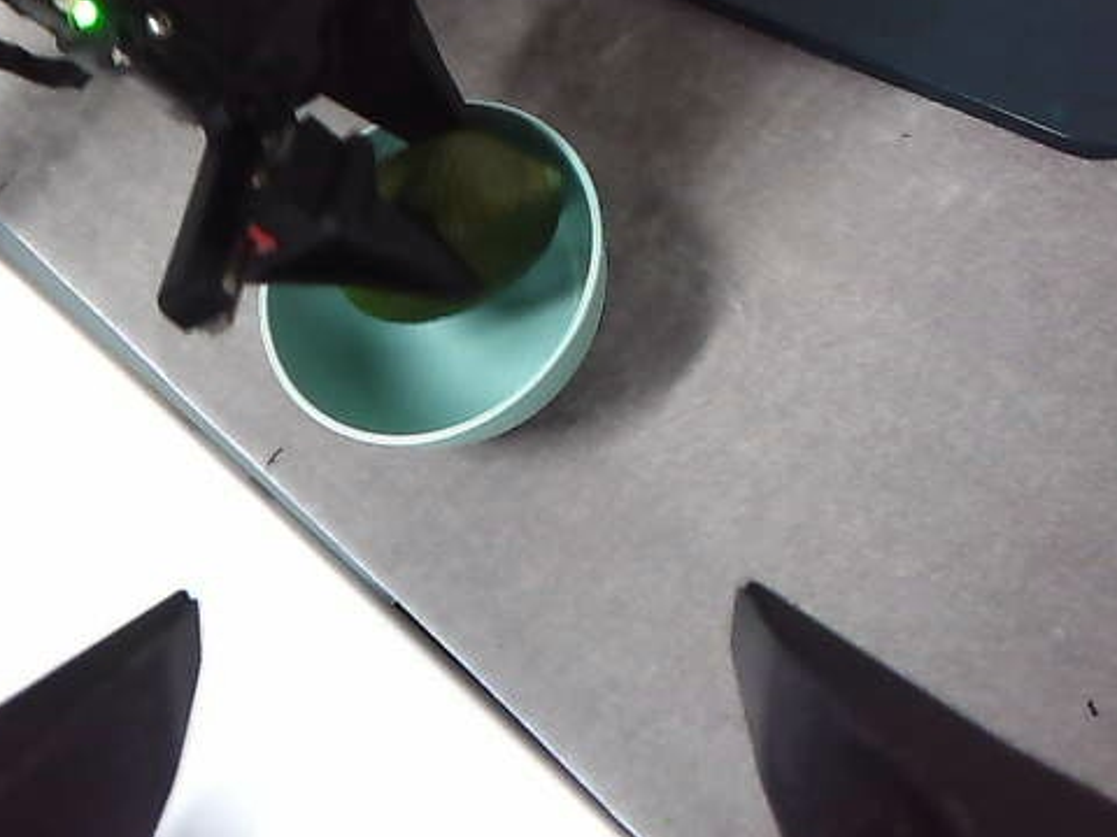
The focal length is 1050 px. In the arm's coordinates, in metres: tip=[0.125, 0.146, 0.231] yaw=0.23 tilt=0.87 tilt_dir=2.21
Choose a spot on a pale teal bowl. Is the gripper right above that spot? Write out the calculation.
Pale teal bowl: pixel (450, 382)
Spot straight below the gripper: (776, 741)
Offset right in the picture ≈ -0.098 m
Offset up in the picture ≈ 0.122 m
Picture right, in the arm's axes = (cos(yaw), sin(yaw)) = (cos(0.23), sin(0.23)) = (0.974, 0.228)
Picture up, in the arm's axes = (-sin(yaw), cos(yaw)) = (-0.228, 0.974)
Move = offset right × picture right + offset up × picture up = -0.098 × (0.974, 0.228) + 0.122 × (-0.228, 0.974) = (-0.123, 0.096) m
Goal = tip + move = (0.125, 0.146) + (-0.123, 0.096) = (0.002, 0.242) m
Distance to move = √((-0.123)² + 0.096²) = 0.156 m
Lined up (within 0.02 m)? 0.156 ≥ 0.02, so no
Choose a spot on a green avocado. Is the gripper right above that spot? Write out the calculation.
Green avocado: pixel (471, 184)
Spot straight below the gripper: (776, 741)
Offset right in the picture ≈ -0.060 m
Offset up in the picture ≈ 0.155 m
Picture right, in the arm's axes = (cos(yaw), sin(yaw)) = (cos(0.23), sin(0.23)) = (0.974, 0.228)
Picture up, in the arm's axes = (-sin(yaw), cos(yaw)) = (-0.228, 0.974)
Move = offset right × picture right + offset up × picture up = -0.060 × (0.974, 0.228) + 0.155 × (-0.228, 0.974) = (-0.094, 0.137) m
Goal = tip + move = (0.125, 0.146) + (-0.094, 0.137) = (0.031, 0.283) m
Distance to move = √((-0.094)² + 0.137²) = 0.166 m
Lined up (within 0.02 m)? 0.166 ≥ 0.02, so no
